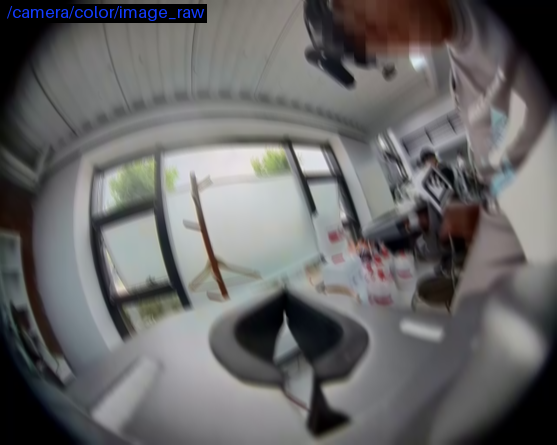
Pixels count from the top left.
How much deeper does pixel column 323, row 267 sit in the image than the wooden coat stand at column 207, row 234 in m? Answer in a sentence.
Taking the wooden coat stand at column 207, row 234 as the reference, pixel column 323, row 267 is farther away by 0.54 m.
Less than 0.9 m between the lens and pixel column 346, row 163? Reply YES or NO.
NO
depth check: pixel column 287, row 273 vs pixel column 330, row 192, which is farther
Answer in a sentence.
From the camera's viewpoint, the farther of pixel column 287, row 273 and pixel column 330, row 192 is pixel column 330, row 192.
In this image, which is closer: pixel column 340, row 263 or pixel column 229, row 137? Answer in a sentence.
When pixel column 340, row 263 and pixel column 229, row 137 are compared by distance to the camera, the closer is pixel column 340, row 263.
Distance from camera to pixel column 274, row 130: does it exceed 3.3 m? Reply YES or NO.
NO
